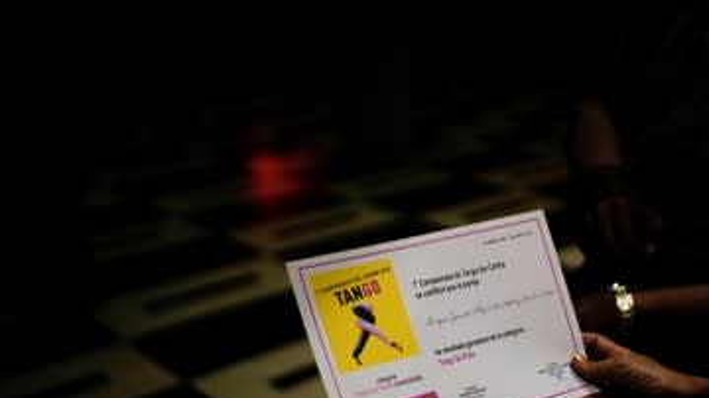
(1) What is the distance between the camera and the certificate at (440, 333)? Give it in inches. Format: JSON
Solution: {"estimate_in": 53.0}
